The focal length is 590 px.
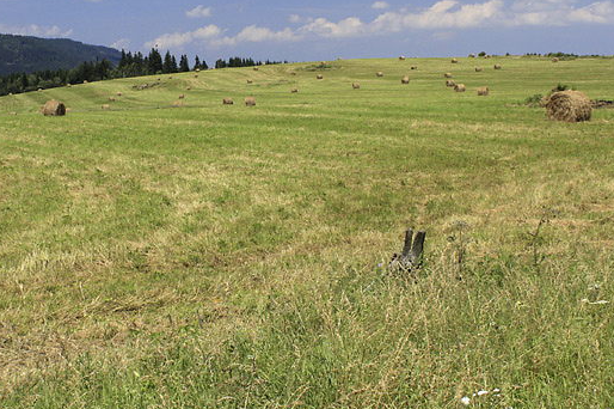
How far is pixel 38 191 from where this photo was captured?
57.5 ft

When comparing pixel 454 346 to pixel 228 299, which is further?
pixel 228 299

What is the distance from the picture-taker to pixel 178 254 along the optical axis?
38.0 ft

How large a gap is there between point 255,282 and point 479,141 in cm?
2008

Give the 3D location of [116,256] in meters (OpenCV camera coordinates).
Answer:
(-3.73, 1.01, 11.18)

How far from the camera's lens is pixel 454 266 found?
821cm

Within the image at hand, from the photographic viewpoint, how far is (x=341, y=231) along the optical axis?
13305 mm

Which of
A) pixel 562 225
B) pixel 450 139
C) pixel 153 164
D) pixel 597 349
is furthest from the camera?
pixel 450 139

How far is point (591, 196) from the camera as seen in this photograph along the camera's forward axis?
1621cm

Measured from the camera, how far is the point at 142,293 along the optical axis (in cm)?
935

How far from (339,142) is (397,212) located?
1306cm

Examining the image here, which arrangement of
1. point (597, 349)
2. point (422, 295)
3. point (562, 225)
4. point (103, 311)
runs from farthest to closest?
point (562, 225) > point (103, 311) > point (422, 295) > point (597, 349)

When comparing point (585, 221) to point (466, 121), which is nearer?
point (585, 221)

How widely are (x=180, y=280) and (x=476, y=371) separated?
5955 mm

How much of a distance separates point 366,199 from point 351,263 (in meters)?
6.56

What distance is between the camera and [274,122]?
37.7m

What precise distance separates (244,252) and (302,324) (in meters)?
5.24

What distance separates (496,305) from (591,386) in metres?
1.83

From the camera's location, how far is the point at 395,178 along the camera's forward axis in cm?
1967

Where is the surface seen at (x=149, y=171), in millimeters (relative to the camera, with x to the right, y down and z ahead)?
(-5799, -1209, 21067)

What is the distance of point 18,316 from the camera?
8.19m

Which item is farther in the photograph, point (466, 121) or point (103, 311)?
point (466, 121)

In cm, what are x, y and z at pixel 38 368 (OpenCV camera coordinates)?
(-293, 179, 620)
